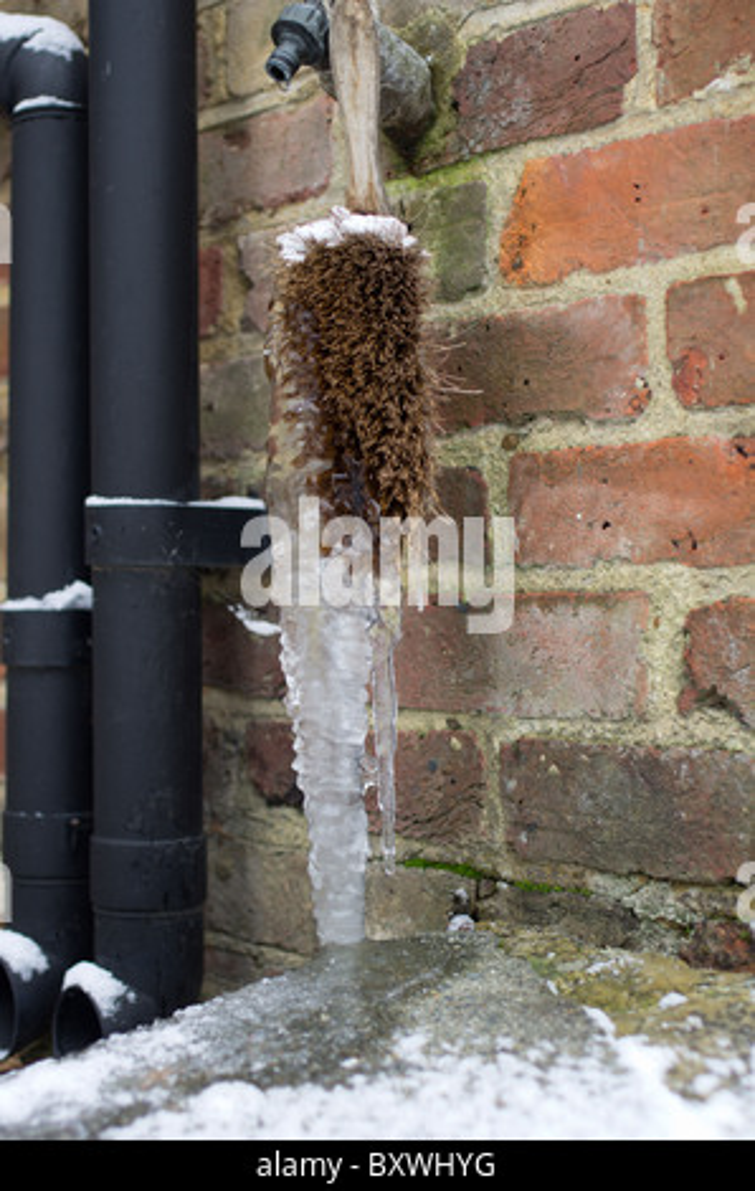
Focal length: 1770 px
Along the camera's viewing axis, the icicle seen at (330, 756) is nine hundred forty-nine millimetres out.
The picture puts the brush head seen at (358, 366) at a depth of eight hundred ninety-three millimetres.
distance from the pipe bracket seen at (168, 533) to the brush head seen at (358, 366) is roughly one hundred ninety-one millimetres
